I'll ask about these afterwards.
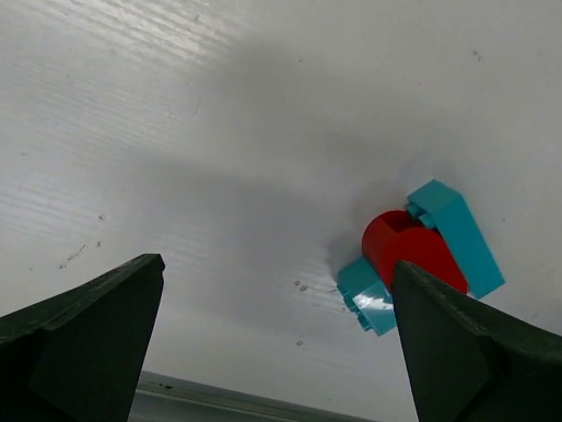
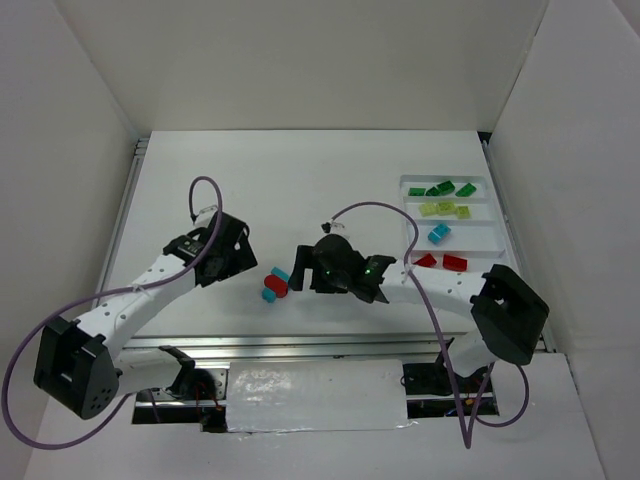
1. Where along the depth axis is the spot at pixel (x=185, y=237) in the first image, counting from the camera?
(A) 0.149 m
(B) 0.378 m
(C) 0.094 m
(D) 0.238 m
D
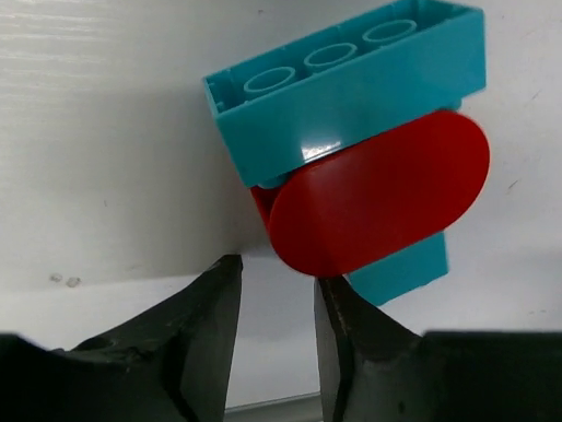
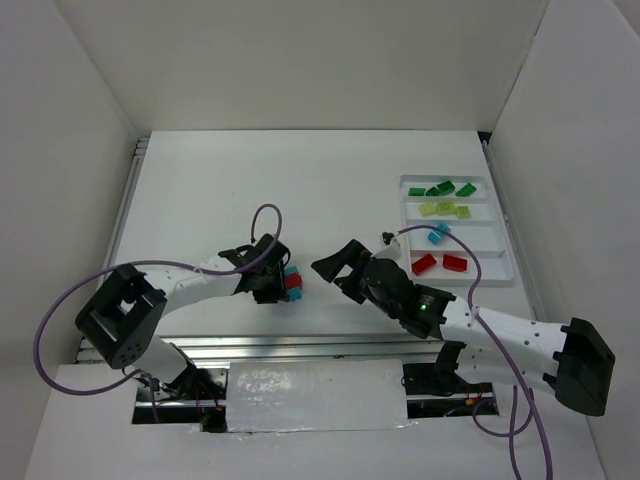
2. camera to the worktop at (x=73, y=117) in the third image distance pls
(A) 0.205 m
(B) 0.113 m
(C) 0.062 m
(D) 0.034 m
B
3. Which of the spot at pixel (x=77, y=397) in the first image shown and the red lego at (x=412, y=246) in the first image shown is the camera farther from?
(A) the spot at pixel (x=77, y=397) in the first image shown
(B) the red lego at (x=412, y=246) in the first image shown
B
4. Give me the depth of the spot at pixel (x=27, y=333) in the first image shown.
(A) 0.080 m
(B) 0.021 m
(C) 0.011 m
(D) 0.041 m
A
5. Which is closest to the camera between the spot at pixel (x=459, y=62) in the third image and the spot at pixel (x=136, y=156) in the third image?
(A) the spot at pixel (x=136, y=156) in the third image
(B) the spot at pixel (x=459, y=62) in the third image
B
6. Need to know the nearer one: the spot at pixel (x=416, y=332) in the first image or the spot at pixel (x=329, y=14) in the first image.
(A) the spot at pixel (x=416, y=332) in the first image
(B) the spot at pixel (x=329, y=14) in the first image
A
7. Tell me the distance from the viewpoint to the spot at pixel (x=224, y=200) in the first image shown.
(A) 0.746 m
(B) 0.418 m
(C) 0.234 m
C
